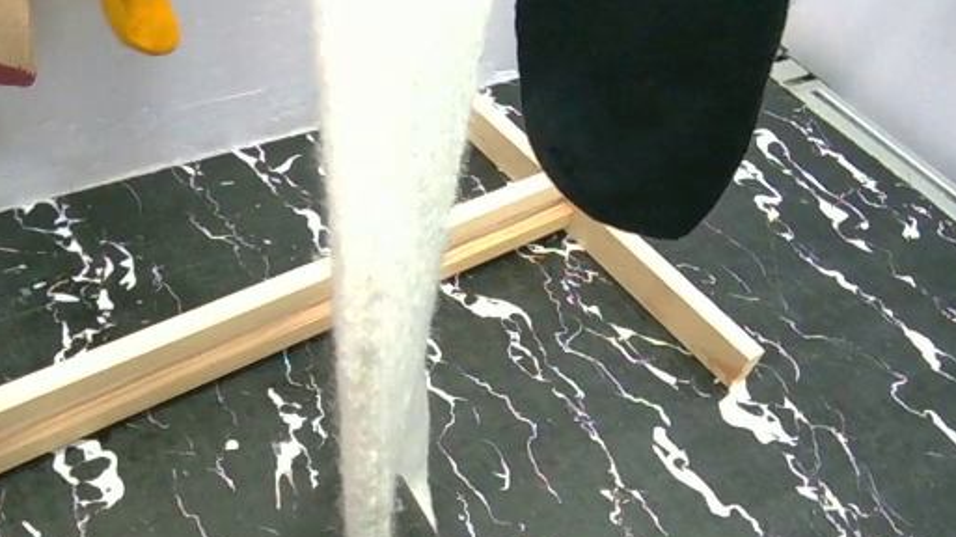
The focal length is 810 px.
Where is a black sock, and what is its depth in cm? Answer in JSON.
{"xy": [649, 12], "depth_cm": 18.8}
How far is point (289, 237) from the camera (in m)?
0.450
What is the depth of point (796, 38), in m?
0.650
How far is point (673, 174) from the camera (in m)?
0.210
